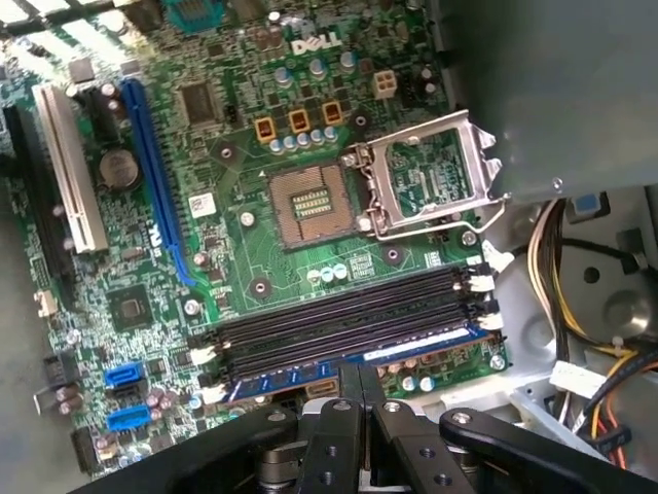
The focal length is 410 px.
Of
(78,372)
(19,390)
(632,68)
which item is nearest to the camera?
(632,68)

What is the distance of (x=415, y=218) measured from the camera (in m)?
0.209

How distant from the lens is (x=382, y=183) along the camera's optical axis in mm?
216

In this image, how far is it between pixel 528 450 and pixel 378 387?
5.5cm

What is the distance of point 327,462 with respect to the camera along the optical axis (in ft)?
0.271

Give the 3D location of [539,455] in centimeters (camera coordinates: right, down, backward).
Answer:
(4.6, 4.5, -8.8)

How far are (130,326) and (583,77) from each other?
0.234 meters

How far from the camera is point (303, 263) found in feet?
0.734

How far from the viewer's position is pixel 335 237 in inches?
8.65

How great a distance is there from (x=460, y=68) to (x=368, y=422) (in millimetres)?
190

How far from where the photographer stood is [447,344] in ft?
0.646

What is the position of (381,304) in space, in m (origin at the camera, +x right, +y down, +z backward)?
(0.028, 0.028, -0.220)

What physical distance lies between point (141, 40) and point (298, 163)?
4.20 inches

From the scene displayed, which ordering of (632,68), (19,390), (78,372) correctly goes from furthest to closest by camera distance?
(78,372) → (19,390) → (632,68)

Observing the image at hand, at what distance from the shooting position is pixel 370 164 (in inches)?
8.54

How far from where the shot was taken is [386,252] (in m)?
0.224

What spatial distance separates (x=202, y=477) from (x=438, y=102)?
207mm

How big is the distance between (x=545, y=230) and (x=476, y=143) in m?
0.066

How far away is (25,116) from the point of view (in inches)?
8.35

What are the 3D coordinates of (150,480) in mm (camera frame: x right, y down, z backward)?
(-35, 44, -78)

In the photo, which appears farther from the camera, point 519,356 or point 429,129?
point 519,356

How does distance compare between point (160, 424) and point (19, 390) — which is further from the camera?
point (160, 424)
